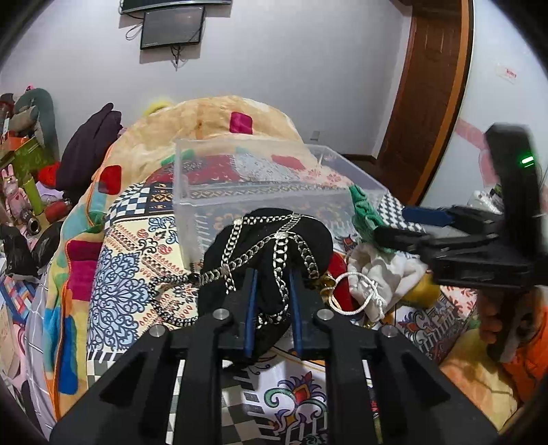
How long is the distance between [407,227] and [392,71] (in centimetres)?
216.7

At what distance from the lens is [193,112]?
23.74 inches

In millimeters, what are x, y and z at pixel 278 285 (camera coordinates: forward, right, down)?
(109, 2, 35)

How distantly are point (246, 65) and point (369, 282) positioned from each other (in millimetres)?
1551

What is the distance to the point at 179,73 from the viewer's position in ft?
3.406

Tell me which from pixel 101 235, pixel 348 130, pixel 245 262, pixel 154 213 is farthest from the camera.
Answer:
pixel 348 130

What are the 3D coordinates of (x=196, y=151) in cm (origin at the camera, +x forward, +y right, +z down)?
(28.2, -11.4, -10.1)

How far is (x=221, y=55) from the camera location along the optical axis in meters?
1.062

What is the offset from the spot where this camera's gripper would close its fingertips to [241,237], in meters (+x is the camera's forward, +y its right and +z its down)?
(0.003, -0.021, -0.024)

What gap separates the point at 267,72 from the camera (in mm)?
1256

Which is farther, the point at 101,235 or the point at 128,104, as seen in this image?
the point at 128,104

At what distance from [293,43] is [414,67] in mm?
1262

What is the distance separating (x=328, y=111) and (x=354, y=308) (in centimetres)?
186.5

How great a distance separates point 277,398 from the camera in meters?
0.112

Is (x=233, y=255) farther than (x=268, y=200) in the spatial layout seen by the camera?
No

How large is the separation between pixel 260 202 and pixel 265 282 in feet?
0.272

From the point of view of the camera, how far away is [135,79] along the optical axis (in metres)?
0.923

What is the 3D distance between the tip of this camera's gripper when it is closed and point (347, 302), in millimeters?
75

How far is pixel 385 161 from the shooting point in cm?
201.9

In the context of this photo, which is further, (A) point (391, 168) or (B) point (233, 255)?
(A) point (391, 168)

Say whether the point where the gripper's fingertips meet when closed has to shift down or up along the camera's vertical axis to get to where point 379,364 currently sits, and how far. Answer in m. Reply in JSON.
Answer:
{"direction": "down", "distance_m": 0.017}

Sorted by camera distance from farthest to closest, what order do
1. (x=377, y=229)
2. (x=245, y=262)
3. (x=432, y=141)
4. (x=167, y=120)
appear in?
1. (x=432, y=141)
2. (x=167, y=120)
3. (x=377, y=229)
4. (x=245, y=262)

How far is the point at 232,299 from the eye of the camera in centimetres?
8.8

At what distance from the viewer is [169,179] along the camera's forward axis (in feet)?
1.059

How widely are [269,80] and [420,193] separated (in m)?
1.314

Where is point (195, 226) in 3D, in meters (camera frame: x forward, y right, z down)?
(0.168, -0.066, 0.004)

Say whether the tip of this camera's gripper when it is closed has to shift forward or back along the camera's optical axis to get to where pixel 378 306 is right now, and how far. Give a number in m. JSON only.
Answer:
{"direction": "forward", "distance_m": 0.022}
